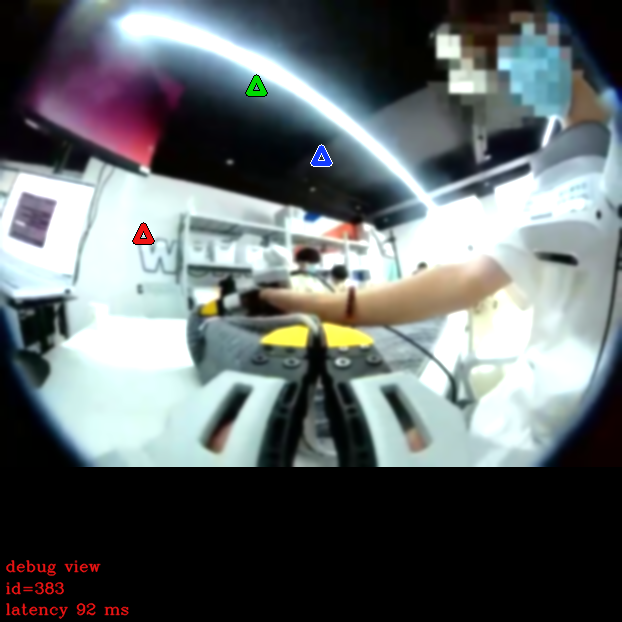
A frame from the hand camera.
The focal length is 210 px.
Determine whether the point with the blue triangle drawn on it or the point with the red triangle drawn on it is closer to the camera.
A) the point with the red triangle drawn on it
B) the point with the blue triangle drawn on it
A

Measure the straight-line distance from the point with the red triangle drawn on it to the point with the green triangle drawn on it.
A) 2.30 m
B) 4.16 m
A

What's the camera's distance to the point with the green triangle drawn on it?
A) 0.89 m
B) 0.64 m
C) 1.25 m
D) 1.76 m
D

